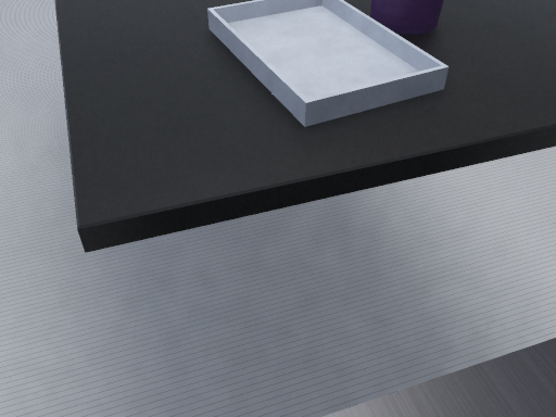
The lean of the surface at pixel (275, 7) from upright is 0°.
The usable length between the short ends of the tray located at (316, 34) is 25.3 cm.
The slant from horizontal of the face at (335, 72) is 0°.
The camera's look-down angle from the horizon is 41°.
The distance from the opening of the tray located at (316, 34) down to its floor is 2.1 cm.
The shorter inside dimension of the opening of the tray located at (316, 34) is 16.3 cm.
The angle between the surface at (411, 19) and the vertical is 3°.
